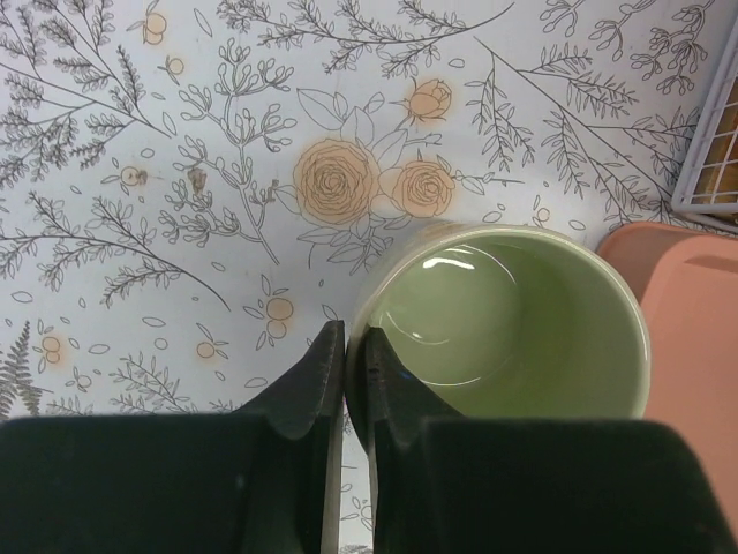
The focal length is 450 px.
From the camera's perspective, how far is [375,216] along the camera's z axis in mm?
210

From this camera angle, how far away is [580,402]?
149mm

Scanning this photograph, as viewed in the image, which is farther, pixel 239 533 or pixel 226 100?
pixel 226 100

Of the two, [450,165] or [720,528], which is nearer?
[720,528]

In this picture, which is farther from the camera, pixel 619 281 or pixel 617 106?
pixel 617 106

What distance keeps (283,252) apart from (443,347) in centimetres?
8.6

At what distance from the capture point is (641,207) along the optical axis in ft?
0.675

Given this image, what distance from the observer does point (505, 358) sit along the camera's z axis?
0.200m

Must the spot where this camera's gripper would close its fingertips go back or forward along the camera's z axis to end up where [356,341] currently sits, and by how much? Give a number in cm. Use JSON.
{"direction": "back", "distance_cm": 2.5}

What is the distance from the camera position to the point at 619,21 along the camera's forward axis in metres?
0.196

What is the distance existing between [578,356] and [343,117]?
5.50 inches

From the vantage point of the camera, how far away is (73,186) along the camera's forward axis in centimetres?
21.3

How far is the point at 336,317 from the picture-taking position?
0.712 ft

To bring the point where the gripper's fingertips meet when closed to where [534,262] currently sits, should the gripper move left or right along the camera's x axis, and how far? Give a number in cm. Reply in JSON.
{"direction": "right", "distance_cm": 6.7}

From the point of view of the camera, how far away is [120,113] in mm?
208

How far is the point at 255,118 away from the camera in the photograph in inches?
8.13

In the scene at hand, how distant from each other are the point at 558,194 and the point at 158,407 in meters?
0.219

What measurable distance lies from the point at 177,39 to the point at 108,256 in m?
0.106

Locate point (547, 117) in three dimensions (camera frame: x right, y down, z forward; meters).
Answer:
(0.084, -0.074, 0.202)

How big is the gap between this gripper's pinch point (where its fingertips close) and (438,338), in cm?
6.6

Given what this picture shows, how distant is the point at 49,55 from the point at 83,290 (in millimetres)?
109

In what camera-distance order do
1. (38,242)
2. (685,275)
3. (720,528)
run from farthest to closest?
(38,242) → (685,275) → (720,528)

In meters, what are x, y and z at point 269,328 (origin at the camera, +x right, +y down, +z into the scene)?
(-0.044, 0.023, 0.219)

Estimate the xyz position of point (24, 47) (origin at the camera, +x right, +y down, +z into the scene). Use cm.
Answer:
(-15.5, -10.7, 20.6)

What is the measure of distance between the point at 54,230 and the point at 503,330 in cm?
21.7

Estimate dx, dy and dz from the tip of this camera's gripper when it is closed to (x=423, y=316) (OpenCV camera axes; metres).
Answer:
(0.030, -0.002, 0.054)

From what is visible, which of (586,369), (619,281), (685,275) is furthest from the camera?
(685,275)
